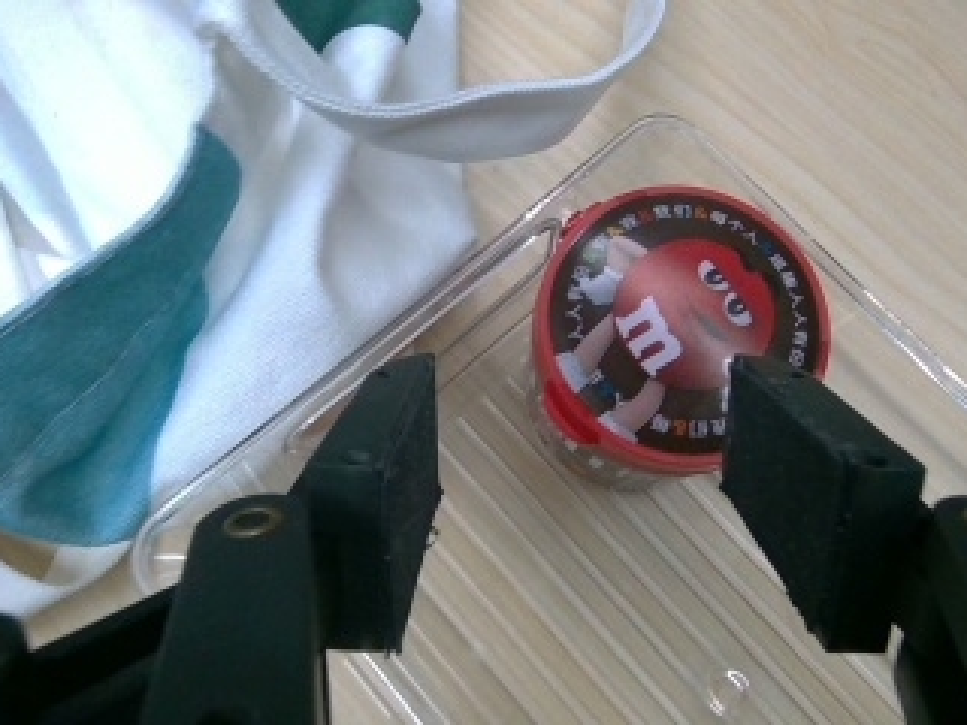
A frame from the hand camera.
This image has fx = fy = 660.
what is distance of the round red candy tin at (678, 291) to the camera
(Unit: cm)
14 cm
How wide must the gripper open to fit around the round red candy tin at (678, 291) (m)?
0.06 m
